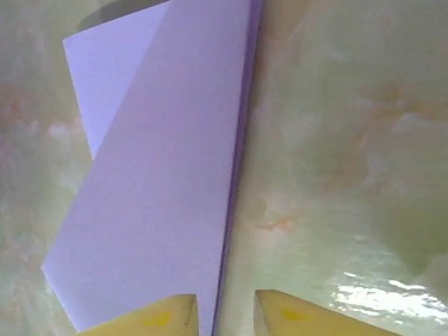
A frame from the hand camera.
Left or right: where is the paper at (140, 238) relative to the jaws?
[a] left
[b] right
a
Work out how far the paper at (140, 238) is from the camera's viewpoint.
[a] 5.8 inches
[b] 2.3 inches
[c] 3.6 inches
a
